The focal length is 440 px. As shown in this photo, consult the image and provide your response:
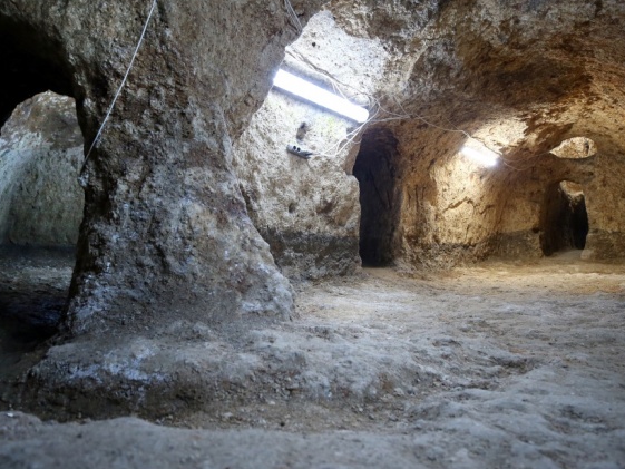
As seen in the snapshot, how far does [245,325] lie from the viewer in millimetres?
2750

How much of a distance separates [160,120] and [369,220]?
571 centimetres

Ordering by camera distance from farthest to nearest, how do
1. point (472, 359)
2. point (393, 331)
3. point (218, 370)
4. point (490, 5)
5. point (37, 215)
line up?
point (37, 215)
point (490, 5)
point (393, 331)
point (472, 359)
point (218, 370)

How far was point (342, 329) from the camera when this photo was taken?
305 cm

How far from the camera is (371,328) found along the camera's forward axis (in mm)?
3305

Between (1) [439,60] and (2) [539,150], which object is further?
(2) [539,150]

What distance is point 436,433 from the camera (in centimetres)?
165

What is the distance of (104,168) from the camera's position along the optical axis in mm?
2824

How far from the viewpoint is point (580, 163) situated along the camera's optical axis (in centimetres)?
962

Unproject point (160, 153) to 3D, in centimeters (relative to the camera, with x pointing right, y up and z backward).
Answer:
(-100, 54, -289)

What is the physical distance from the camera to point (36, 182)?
8395mm

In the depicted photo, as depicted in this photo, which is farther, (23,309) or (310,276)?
(310,276)

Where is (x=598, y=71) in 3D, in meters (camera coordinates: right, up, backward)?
(3.73, 2.12, -5.72)

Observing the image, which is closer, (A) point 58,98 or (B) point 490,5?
(B) point 490,5

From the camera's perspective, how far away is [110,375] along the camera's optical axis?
2036 mm

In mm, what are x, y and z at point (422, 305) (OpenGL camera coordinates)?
(1153, -747, -4585)

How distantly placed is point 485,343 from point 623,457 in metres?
1.52

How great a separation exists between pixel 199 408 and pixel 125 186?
1.55 meters

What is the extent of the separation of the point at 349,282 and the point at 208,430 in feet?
14.7

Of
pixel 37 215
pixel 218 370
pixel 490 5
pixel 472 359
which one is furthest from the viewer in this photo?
pixel 37 215

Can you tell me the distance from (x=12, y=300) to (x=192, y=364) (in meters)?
2.61

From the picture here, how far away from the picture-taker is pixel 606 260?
9.46 m

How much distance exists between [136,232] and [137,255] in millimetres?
150
